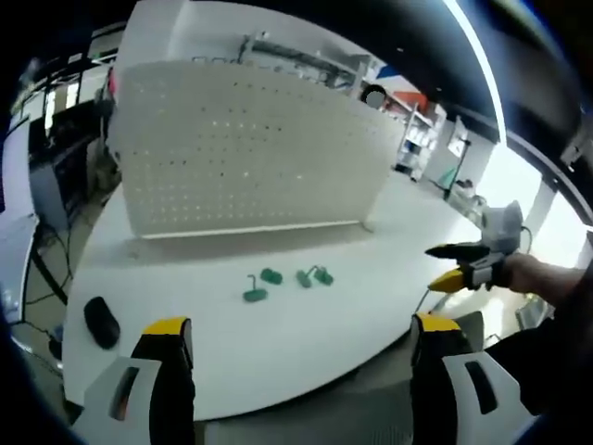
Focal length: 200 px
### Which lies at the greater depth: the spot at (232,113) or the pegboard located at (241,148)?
I'd go with the pegboard located at (241,148).

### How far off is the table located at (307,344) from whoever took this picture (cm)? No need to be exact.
The table located at (307,344) sits about 29 cm away.

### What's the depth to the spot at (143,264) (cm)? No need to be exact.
The camera is 31 cm from the spot at (143,264).

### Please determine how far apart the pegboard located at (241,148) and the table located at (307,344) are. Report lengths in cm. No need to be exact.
Looks like 37 cm.

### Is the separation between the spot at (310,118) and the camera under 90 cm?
yes

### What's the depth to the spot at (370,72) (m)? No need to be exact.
I'd estimate 2.14 m.

